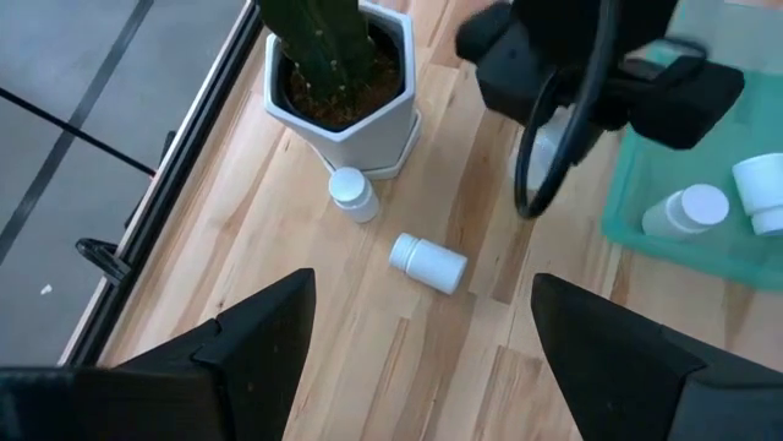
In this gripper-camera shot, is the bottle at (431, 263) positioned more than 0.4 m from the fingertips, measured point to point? no
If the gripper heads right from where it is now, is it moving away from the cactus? yes
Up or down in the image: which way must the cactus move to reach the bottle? down
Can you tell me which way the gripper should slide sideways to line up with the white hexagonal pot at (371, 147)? left
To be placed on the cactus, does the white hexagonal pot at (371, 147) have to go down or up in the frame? up
